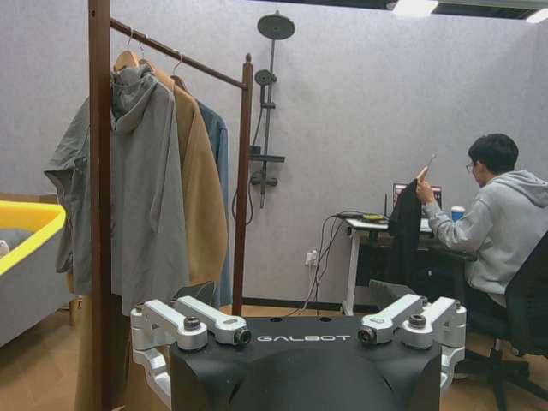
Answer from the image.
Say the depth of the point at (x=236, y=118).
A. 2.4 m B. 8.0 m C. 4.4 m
A.
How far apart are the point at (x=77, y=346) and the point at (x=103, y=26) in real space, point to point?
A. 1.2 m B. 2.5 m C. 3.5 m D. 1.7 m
D.
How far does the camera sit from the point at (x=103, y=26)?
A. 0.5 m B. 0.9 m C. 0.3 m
B.
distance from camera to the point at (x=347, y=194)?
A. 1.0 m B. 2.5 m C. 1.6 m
B.
